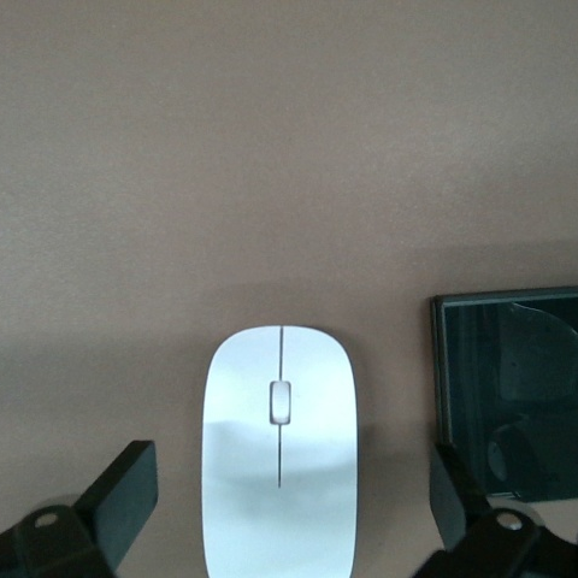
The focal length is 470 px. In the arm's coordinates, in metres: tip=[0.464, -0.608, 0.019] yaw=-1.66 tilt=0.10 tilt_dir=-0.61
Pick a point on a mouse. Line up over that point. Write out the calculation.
Mouse: pixel (279, 465)
Where the gripper would land: (293, 468)
Offset right in the image ≈ -0.005 m
Offset up in the image ≈ 0.001 m
Image right, in the arm's axes = (cos(yaw), sin(yaw)) = (cos(-1.66), sin(-1.66)) = (-0.089, -0.996)
Image up, in the arm's axes = (-sin(yaw), cos(yaw)) = (0.996, -0.089)
Move = offset right × image right + offset up × image up = -0.005 × (-0.089, -0.996) + 0.001 × (0.996, -0.089) = (0.001, 0.005) m
Goal = tip + move = (0.464, -0.608) + (0.001, 0.005) = (0.465, -0.603) m
Length of the move = √(0.001² + 0.005²) = 0.005 m
Already lined up (within 0.02 m)? 0.005 < 0.02, so yes
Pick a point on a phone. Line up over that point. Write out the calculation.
Phone: pixel (532, 391)
Where the gripper would land: (293, 468)
Offset right in the image ≈ 0.092 m
Offset up in the image ≈ 0.022 m
Image right, in the arm's axes = (cos(yaw), sin(yaw)) = (cos(-1.66), sin(-1.66)) = (-0.089, -0.996)
Image up, in the arm's axes = (-sin(yaw), cos(yaw)) = (0.996, -0.089)
Move = offset right × image right + offset up × image up = 0.092 × (-0.089, -0.996) + 0.022 × (0.996, -0.089) = (0.014, -0.094) m
Goal = tip + move = (0.464, -0.608) + (0.014, -0.094) = (0.478, -0.702) m
Length of the move = √(0.014² + (-0.094)²) = 0.095 m
Already lined up (within 0.02 m)? 0.095 ≥ 0.02, so no
